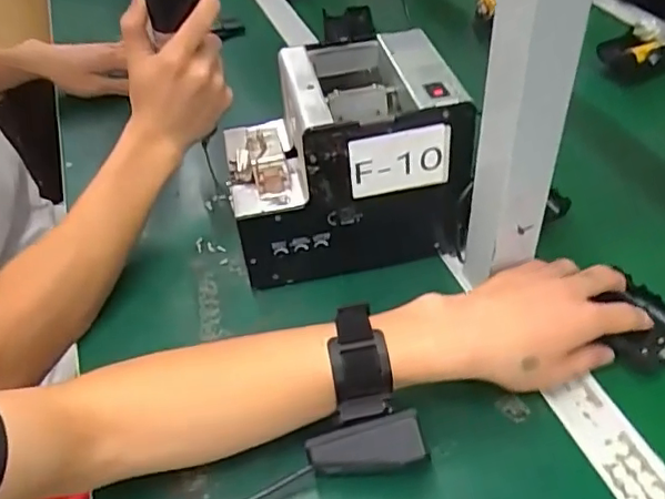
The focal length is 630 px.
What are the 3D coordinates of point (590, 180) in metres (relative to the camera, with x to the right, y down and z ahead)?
(0.295, -0.079, 0.714)

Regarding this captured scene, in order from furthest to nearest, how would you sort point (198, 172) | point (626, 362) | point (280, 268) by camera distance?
point (198, 172) → point (280, 268) → point (626, 362)

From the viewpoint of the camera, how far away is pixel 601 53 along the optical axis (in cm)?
74.0

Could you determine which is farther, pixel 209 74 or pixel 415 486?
pixel 209 74

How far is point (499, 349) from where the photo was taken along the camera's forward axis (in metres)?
0.383

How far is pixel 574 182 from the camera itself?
0.726 meters

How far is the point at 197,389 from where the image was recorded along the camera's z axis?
372 mm

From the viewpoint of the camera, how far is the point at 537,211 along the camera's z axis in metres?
0.442

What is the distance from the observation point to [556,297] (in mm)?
413

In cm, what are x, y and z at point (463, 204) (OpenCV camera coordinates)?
(10.3, -3.5, 49.4)

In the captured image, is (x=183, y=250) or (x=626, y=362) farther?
(x=183, y=250)

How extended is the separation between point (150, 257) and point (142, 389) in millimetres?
217

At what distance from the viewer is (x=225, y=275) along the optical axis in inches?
20.89

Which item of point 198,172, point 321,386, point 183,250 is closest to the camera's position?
point 321,386

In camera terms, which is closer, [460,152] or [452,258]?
[460,152]

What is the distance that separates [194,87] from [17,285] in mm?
202

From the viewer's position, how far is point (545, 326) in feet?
1.292

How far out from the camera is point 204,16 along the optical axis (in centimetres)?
51.4

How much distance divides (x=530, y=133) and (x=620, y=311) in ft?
0.450

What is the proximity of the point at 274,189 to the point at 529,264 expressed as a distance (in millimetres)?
197

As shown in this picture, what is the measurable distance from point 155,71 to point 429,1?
2.123 feet

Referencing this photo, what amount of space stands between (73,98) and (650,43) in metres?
0.678

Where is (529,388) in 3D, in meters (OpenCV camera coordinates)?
(0.127, 0.090, 0.406)
